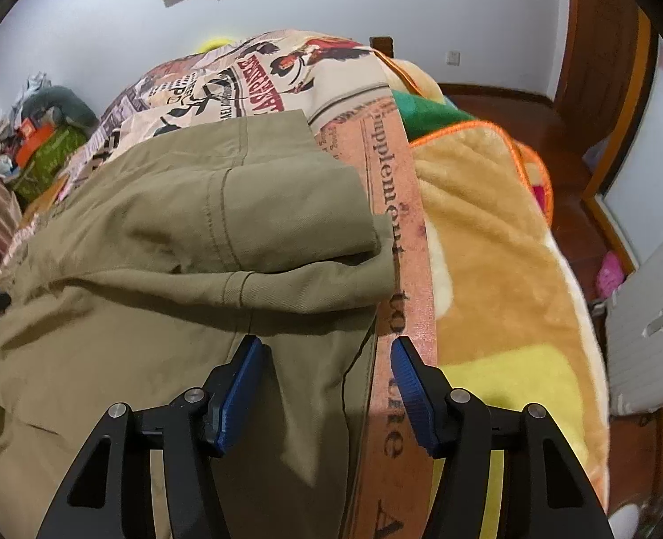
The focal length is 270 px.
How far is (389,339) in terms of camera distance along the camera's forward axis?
125 mm

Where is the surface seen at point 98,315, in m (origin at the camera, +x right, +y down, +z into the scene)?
(-0.134, 0.026, 0.114)

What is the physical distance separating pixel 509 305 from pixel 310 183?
0.409 feet

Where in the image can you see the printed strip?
(404, 292)

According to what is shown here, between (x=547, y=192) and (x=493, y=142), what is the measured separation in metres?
0.07

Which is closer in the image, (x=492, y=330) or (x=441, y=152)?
(x=492, y=330)

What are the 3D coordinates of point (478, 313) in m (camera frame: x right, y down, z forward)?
(0.080, 0.023, 0.132)

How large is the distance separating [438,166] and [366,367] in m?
0.15

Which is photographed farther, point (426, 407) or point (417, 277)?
point (417, 277)

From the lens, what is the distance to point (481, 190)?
0.541ft

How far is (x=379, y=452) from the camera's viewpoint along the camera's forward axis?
0.09m

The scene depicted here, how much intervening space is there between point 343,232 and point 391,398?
0.239 feet

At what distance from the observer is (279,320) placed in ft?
0.39

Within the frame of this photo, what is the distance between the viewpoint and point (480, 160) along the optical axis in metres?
0.17

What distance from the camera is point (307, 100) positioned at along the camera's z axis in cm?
27.0

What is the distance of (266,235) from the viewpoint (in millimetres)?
104

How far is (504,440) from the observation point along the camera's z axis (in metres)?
0.06

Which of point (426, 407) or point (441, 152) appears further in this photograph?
point (441, 152)
